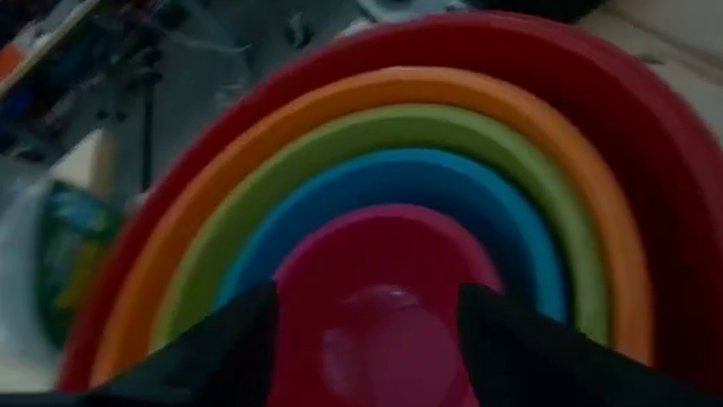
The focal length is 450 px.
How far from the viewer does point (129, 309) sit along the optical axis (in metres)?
0.197

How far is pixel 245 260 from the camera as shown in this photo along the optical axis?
199 mm

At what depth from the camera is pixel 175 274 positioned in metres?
0.209

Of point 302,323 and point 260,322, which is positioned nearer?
point 260,322

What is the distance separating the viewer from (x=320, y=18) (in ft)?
6.595

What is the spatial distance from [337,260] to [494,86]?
8.9cm

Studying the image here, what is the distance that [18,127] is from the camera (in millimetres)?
2479

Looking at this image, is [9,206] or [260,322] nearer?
[260,322]

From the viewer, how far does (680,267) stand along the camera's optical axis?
0.108m

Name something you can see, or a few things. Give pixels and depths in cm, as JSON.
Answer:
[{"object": "magenta pink bowl", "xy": [385, 334], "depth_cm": 18.7}]

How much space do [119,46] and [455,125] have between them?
324.2 cm

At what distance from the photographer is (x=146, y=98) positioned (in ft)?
8.432

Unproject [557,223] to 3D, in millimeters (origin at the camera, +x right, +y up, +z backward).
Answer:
(57, -6, -135)

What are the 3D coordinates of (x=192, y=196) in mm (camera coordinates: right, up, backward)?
(-81, 3, -213)

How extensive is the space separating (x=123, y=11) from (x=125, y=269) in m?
3.016

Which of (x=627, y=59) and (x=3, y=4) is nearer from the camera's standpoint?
(x=627, y=59)

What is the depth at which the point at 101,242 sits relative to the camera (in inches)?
8.84

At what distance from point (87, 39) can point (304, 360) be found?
3271 mm
